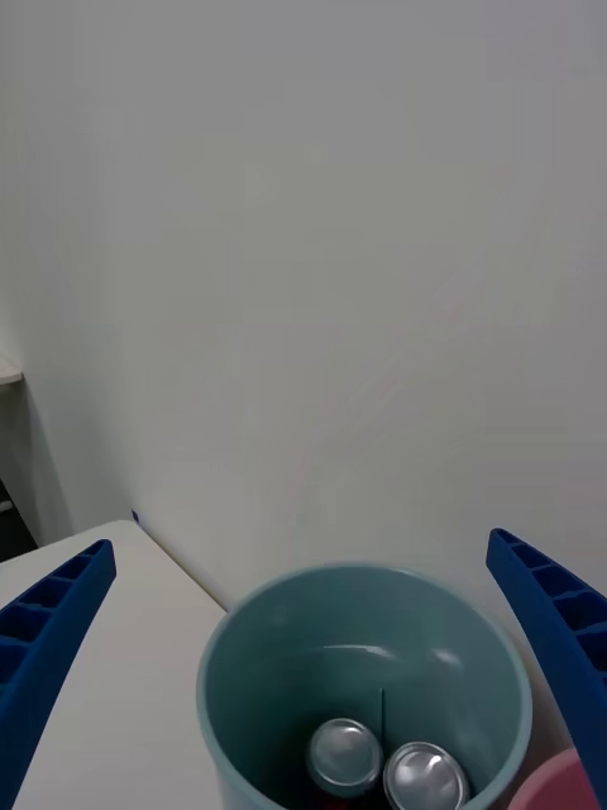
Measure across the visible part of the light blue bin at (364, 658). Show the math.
Real size ≈ 16.1 cm
Edge pixels: (204, 687), (529, 687)
Size in pixels = 529 - 204 = 325 px
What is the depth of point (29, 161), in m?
0.84
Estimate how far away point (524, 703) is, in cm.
22.8
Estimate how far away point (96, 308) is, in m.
0.76
